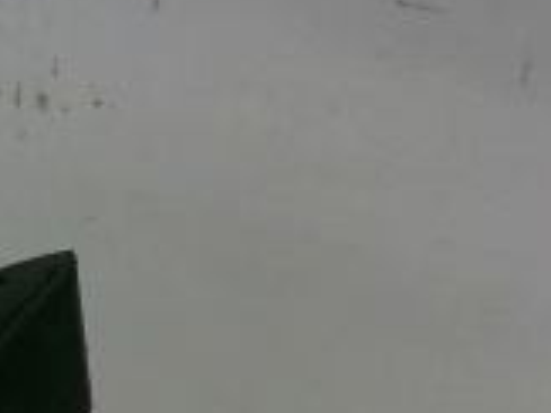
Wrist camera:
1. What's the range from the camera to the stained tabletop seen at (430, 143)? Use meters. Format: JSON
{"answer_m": 0.237}
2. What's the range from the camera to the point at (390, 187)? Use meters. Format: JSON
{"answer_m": 0.243}
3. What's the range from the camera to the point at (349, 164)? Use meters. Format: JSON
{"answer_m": 0.246}
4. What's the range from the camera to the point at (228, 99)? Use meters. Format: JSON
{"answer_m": 0.256}
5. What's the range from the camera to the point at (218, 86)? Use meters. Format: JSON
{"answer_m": 0.257}
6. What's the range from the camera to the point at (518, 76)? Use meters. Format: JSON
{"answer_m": 0.226}
